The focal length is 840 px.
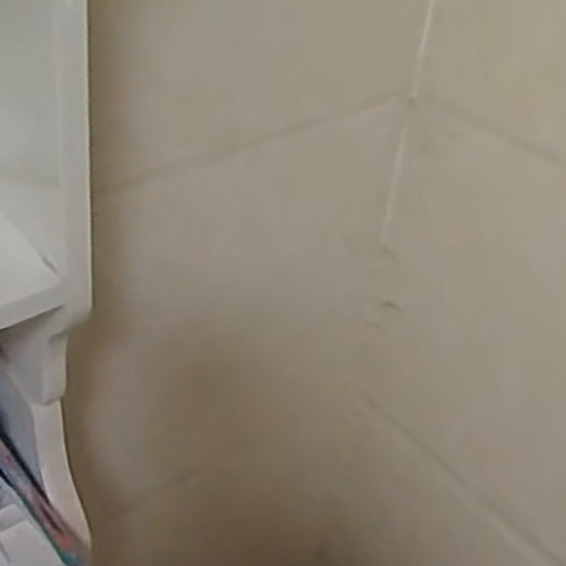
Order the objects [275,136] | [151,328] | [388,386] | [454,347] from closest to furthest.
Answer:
[275,136] → [151,328] → [454,347] → [388,386]

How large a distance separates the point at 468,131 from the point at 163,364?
29.0cm

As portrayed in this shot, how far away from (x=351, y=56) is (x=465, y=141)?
4.35 inches

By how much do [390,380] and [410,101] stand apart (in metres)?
0.269

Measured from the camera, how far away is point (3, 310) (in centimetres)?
31.4

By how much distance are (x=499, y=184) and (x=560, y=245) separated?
5.4 cm

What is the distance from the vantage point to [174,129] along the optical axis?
495 mm

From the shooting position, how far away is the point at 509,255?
0.628 meters

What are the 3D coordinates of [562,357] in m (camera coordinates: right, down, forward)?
(0.191, 0.048, 0.640)

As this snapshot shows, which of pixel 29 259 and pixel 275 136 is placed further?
pixel 275 136

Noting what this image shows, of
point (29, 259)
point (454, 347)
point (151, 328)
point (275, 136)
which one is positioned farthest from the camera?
point (454, 347)

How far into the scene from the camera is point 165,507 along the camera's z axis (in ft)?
2.650

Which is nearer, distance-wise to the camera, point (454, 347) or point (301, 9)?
point (301, 9)

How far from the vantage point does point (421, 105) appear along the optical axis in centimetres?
62.1

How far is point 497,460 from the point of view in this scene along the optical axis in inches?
28.95

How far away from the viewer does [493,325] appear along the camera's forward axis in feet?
2.215

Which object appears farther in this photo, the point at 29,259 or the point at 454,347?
the point at 454,347

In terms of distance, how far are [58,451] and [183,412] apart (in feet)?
1.044

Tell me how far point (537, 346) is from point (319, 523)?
1.522 ft

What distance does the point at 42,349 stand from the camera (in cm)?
38.4

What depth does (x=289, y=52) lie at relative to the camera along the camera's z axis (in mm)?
519

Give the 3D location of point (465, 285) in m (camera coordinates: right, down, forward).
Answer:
(0.135, -0.001, 0.675)

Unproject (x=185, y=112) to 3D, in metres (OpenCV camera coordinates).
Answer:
(-0.058, -0.102, 0.494)
